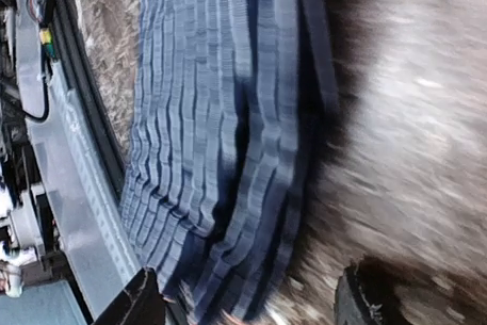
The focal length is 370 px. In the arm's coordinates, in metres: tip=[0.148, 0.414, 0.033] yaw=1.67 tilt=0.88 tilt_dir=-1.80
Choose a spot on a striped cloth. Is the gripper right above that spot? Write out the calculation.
Striped cloth: at (234, 85)
Spot straight below the gripper: (271, 290)
Offset right in the picture ≈ -0.009 m
Offset up in the picture ≈ 0.059 m
Picture right, in the arm's axes = (cos(yaw), sin(yaw)) = (cos(1.67), sin(1.67)) = (-0.099, 0.995)
Picture up, in the arm's axes = (-sin(yaw), cos(yaw)) = (-0.995, -0.099)
Move = offset right · picture right + offset up · picture up = -0.009 · (-0.099, 0.995) + 0.059 · (-0.995, -0.099) = (-0.058, -0.015) m
New position = tip + move = (0.148, 0.414) + (-0.058, -0.015) = (0.090, 0.399) m
Length of the move = √((-0.058)² + (-0.015)²) = 0.060 m
Lined up (within 0.02 m)? 0.060 ≥ 0.02, so no
